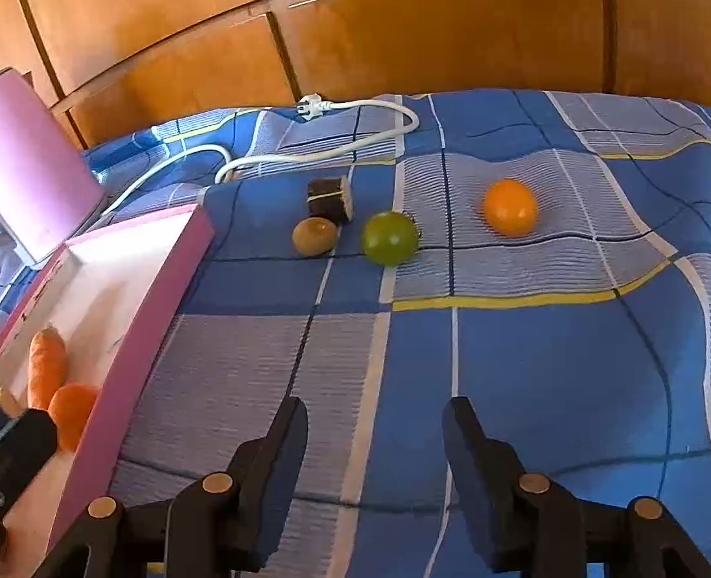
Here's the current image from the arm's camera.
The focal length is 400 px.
Q1. What is the depth value of the point at (520, 293) in metres?
A1. 0.200 m

Q2. What distance separates the point at (264, 416) from the point at (81, 306) in metres?
A2. 0.221 m

Q3. Could you check if the point at (264, 416) is closer to the camera than 0.08 m?
A3. no

Q4. Which one is deeper in the image, the point at (81, 306) or the point at (443, 113)?
A4. the point at (443, 113)

Q5. What is the distance between the camera and the point at (273, 488) in metres?
A5. 0.078 m

Q6. Where along the depth axis is the point at (695, 174), counting from the camera in metres?
A6. 0.218 m

